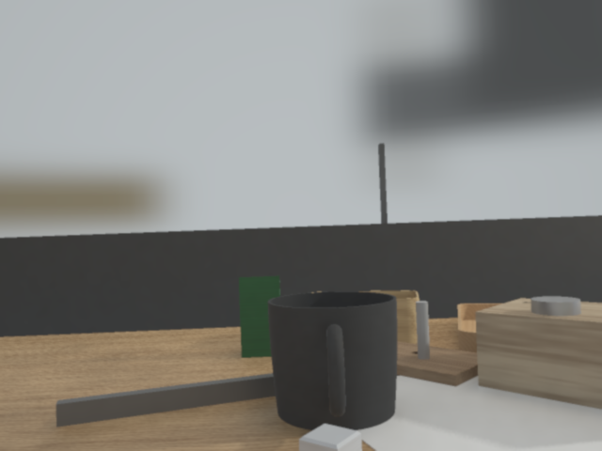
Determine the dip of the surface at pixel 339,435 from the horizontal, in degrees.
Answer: 0
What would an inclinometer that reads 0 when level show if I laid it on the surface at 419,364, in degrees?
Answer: 3
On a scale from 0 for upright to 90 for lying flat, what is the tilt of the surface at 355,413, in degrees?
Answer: 5
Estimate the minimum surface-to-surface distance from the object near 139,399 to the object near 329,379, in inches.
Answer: 0.5
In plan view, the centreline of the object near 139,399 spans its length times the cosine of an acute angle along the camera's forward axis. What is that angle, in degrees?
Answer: 72
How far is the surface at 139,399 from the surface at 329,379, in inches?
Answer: 6.4
